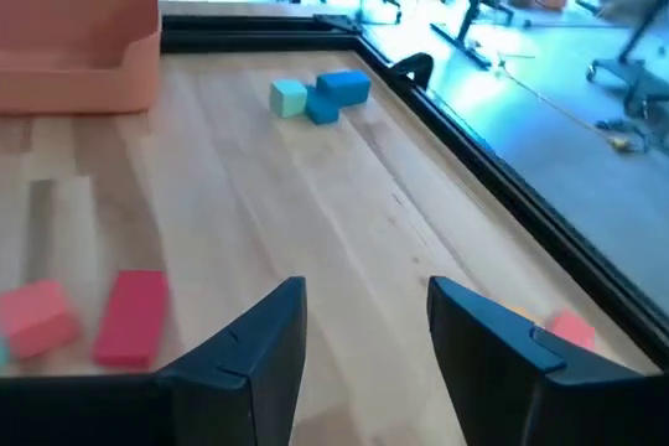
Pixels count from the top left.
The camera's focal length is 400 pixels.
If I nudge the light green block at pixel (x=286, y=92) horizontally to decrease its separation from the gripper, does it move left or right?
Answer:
right
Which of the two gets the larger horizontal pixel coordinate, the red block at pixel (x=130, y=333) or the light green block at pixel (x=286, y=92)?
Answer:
the light green block
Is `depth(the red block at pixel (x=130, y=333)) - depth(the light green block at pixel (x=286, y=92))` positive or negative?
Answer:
negative
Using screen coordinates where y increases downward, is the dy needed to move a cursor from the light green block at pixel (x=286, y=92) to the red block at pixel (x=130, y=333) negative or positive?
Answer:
positive
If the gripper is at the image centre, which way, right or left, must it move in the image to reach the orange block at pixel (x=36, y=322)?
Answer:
left
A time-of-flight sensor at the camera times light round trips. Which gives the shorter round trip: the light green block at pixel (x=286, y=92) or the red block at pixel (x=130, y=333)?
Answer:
the red block
